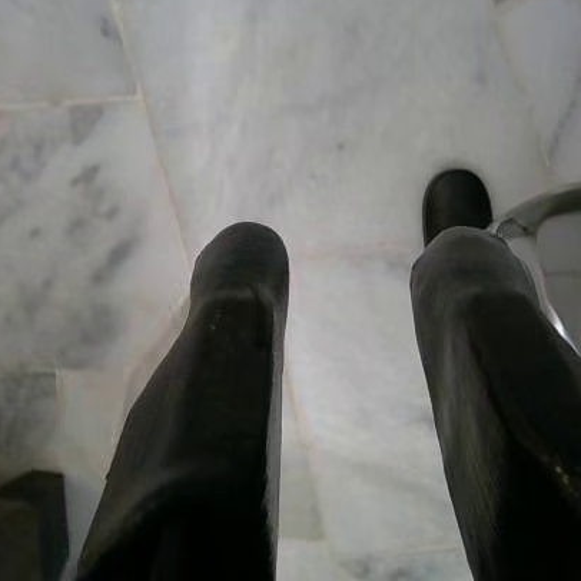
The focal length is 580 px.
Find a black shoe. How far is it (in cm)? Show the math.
Position in the image: (457, 201)
Endpoints: (424, 211), (487, 192)
Span in pixels = sqrt((487 - 424)^2 + (211 - 192)^2) = 66 px
Actual span: about 6.6 cm
Depth = focal length * actual span / span in pixels = 580 * 6.6 / 66 = 58.0 cm
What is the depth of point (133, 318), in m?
0.667
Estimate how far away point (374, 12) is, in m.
0.576
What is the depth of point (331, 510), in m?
0.678
